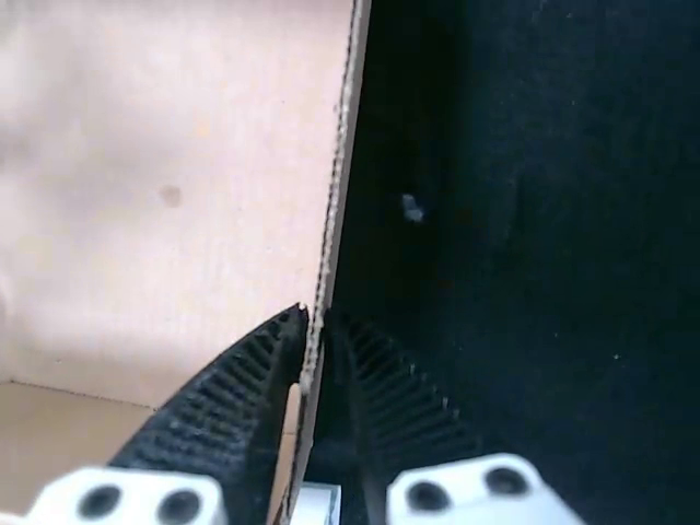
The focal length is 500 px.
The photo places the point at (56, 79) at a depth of 15.7 cm.
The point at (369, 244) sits 15.2 cm from the camera.
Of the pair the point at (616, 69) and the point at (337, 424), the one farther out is the point at (337, 424).
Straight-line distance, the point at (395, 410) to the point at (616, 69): 11.2 cm.
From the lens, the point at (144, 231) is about 16.3 cm away.
